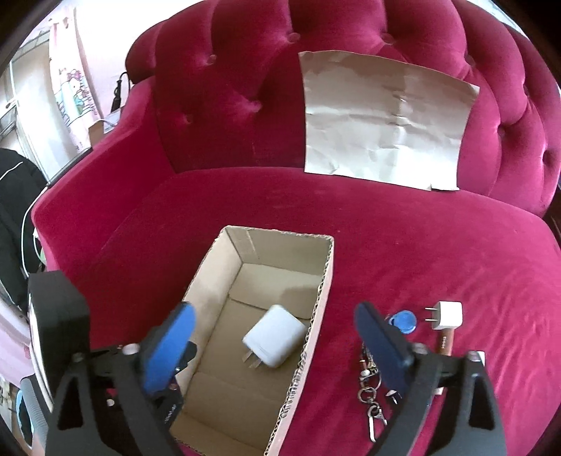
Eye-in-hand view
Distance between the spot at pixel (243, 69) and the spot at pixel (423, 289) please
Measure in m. Measured in 3D, the distance from the spot at pixel (243, 69) to the spot at pixel (423, 289) is 0.486 metres.
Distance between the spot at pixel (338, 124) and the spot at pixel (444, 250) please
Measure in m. Measured in 3D, the distance from the spot at pixel (338, 124) to the spot at pixel (444, 250) is 0.273 metres.
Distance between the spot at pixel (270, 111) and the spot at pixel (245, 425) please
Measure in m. Measured in 3D, the distance from the spot at pixel (270, 111) to the spot at pixel (245, 425) is 0.489 metres.
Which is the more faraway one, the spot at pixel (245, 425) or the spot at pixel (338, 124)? In terms of distance to the camera, between the spot at pixel (245, 425) and the spot at pixel (338, 124) the larger belongs to the spot at pixel (338, 124).
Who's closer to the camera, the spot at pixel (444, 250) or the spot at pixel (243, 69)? Looking at the spot at pixel (444, 250) and the spot at pixel (243, 69), the camera sits closer to the spot at pixel (444, 250).
